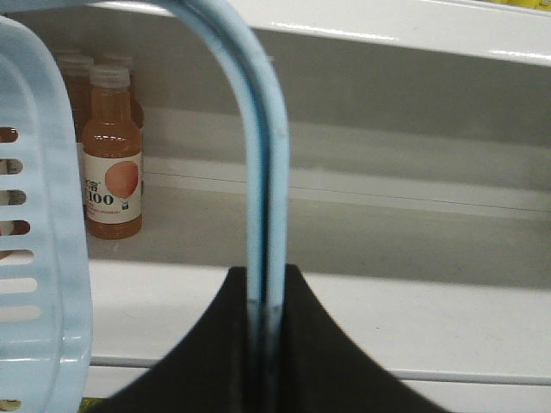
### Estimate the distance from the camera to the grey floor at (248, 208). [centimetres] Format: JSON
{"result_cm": null}

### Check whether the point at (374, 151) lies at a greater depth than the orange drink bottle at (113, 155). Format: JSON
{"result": true}

